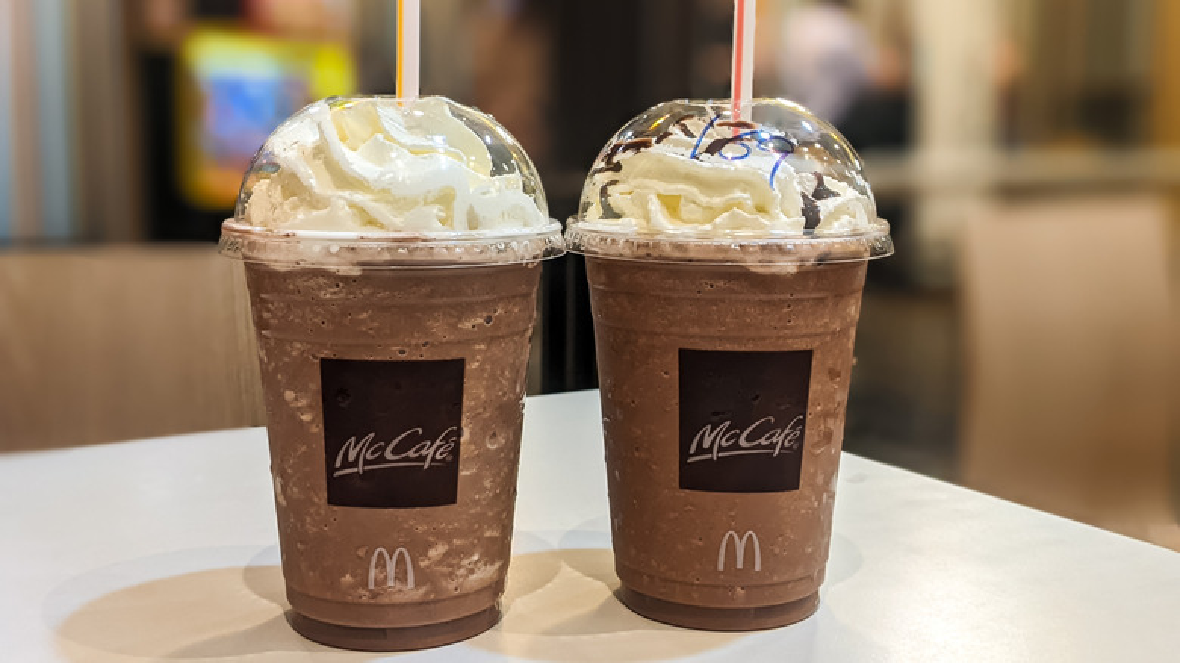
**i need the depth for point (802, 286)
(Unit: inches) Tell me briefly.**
The range from the camera to point (802, 286) is 20.2 in.

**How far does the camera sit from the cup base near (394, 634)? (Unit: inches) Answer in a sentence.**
From the lens, the cup base near (394, 634) is about 20.0 in away.

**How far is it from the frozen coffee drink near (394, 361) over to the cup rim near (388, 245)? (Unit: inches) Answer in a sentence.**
A straight line from the frozen coffee drink near (394, 361) to the cup rim near (388, 245) would be 1.3 in long.

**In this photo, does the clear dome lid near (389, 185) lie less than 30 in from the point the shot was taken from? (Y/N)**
Y.

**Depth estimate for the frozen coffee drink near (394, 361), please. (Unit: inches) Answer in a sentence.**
From the viewpoint of this photo, the frozen coffee drink near (394, 361) is 19.3 in away.

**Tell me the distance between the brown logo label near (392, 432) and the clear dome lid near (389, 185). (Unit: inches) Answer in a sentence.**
Going straight from the brown logo label near (392, 432) to the clear dome lid near (389, 185) covers 2.7 in.

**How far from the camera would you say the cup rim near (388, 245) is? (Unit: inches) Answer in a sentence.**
The camera sees the cup rim near (388, 245) at a depth of 18.9 in.

